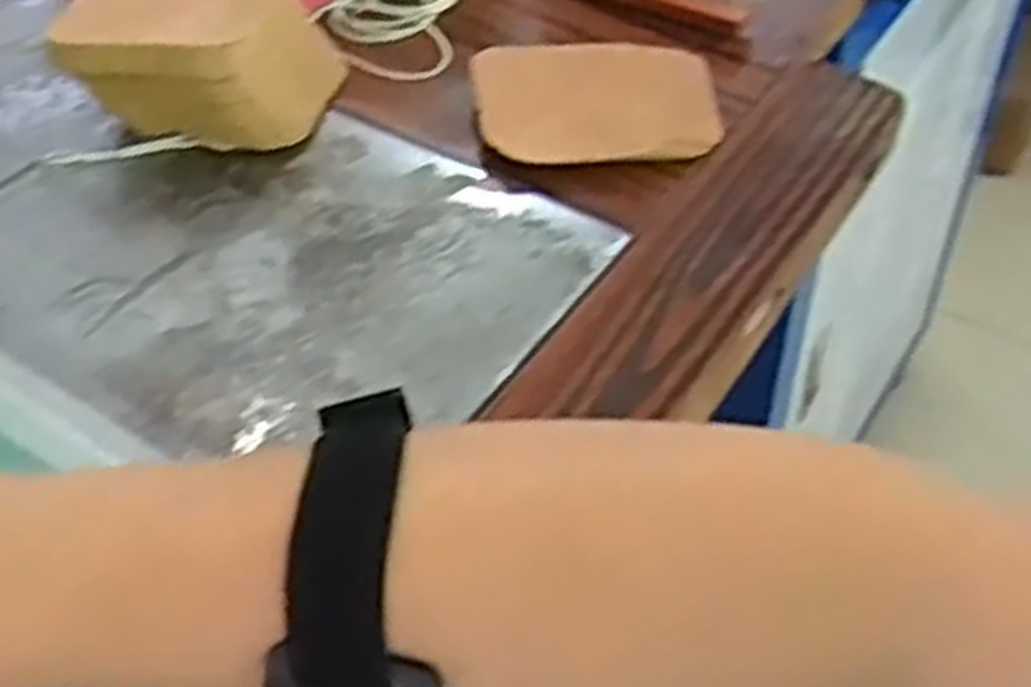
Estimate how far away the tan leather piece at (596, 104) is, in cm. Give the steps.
Opposite edges: (474, 107), (718, 101)
Real size ≈ 10.5 cm
Size in the image = √((718 − 474)² + (107 − 101)²) = 244 px
Focal length ≈ 1240 px
Distance from the camera = focal length × real size ÷ size in the image = 1240 × 10.5 ÷ 244 = 53.4 cm
